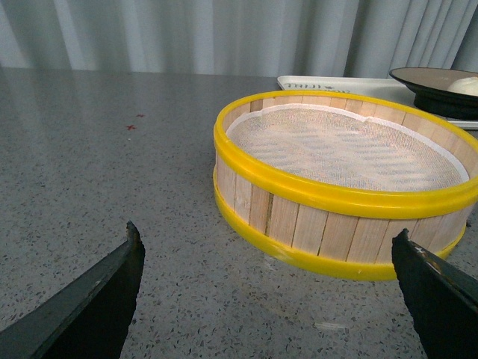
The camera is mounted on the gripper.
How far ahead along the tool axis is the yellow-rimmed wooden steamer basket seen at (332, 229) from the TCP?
around 65mm
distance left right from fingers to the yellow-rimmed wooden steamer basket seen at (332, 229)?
right by 48mm
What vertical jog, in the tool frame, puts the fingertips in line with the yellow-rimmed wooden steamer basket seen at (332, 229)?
down by 45mm
